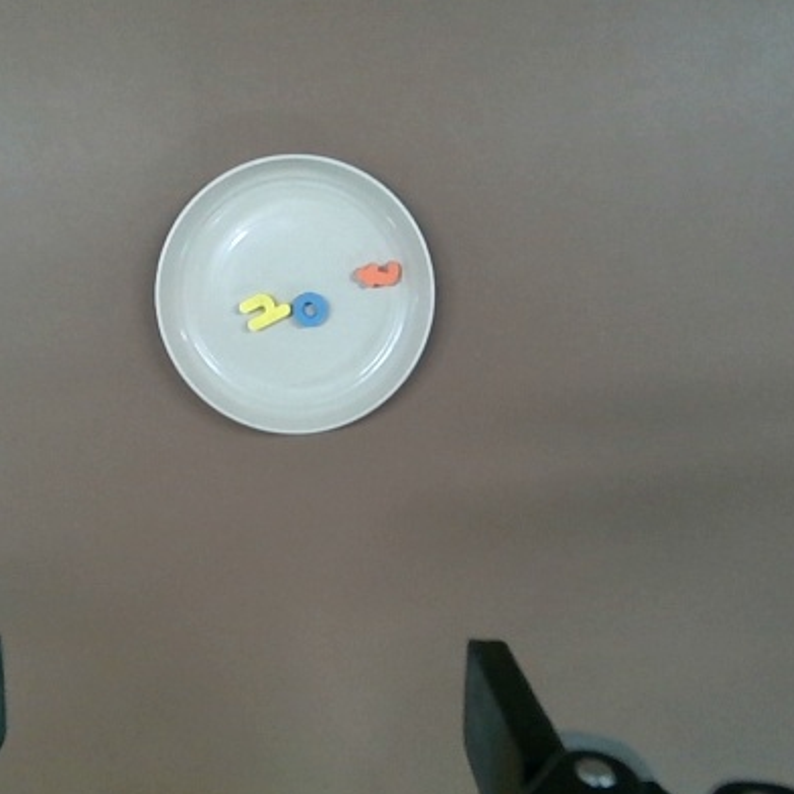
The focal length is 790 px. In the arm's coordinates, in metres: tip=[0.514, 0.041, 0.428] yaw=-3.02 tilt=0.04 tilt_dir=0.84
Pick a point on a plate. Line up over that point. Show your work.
Plate: at (285, 226)
Spot straight below the gripper: (291, 368)
Gap right in the image ≈ -0.002 m
Gap up in the image ≈ 0.104 m
Image right, in the arm's axes = (cos(yaw), sin(yaw)) = (cos(-3.02), sin(-3.02)) = (-0.993, -0.121)
Image up, in the arm's axes = (-sin(yaw), cos(yaw)) = (0.121, -0.993)
Move = gap right × image right + gap up × image up = -0.002 × (-0.993, -0.121) + 0.104 × (0.121, -0.993) = (0.015, -0.103) m
Target = tip + move = (0.514, 0.041) + (0.015, -0.103) = (0.529, -0.062) m
Distance to move = √(0.015² + (-0.103)²) = 0.104 m
Lined up before the move (within 0.02 m)? 0.104 ≥ 0.02, so no
